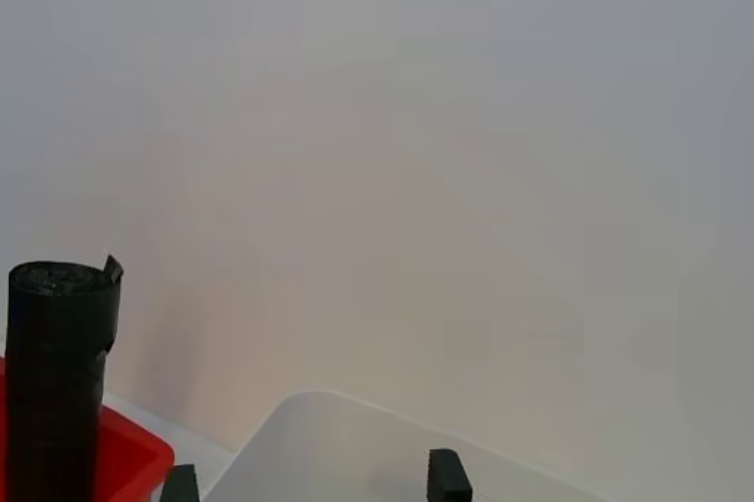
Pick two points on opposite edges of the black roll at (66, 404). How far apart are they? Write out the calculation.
Real size ≈ 4.4 cm
Edge pixels: (8, 402), (100, 406)
Apparent size = √((100 − 8)² + (406 − 402)²) = 92 px
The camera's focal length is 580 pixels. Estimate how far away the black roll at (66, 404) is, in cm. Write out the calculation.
Distance = focal length × real size ÷ apparent size = 580 × 4.4 ÷ 92 = 27.7 cm
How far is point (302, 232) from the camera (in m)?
0.355
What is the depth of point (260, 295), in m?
0.381
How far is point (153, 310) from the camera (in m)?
0.418
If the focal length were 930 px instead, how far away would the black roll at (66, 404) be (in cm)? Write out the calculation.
Distance = focal length × real size ÷ apparent size = 930 × 4.4 ÷ 92 = 44.5 cm
